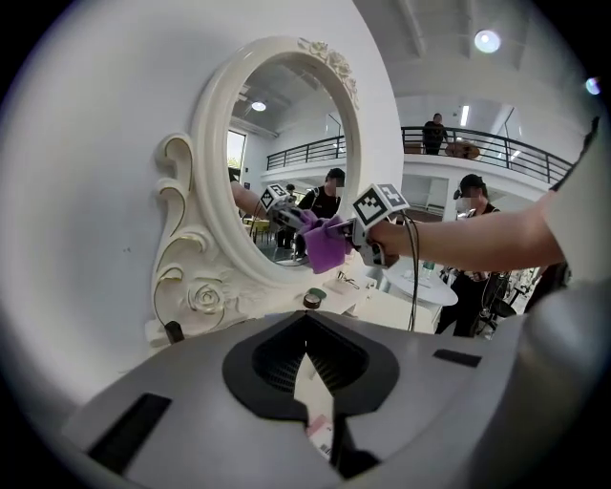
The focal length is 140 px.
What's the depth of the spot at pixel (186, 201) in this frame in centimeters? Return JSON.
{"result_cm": 15.7}
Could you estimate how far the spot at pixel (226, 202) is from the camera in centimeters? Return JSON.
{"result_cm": 19.0}
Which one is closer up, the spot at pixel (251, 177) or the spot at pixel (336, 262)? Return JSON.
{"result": "spot at pixel (336, 262)"}
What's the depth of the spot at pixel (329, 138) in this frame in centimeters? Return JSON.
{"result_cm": 390.3}
